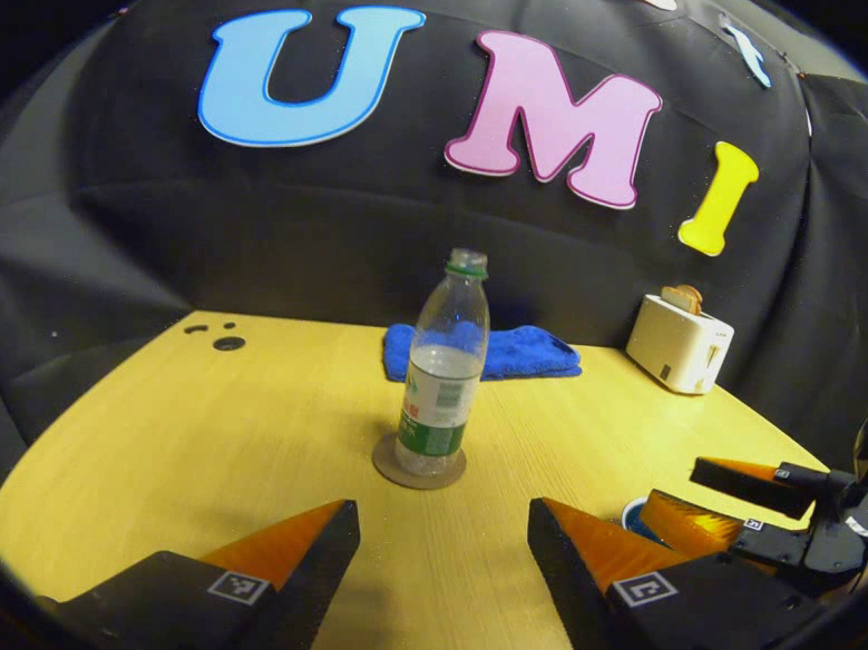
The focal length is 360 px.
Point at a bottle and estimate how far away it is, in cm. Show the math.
Pixel: (444, 361)
Edge pixels: (409, 355), (481, 369)
Apparent span = sqrt((481 - 409)^2 + (369 - 355)^2) = 73 px
Real span: about 5.9 cm
Distance from the camera = focal length * real span / apparent span = 360 * 5.9 / 73 = 29.1 cm
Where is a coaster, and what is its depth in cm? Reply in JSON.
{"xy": [384, 452], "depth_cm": 35.5}
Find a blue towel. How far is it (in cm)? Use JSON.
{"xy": [528, 352], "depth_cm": 59.6}
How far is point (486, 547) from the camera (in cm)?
26.0
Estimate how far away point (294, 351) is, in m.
0.514
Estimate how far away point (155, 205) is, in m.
0.427
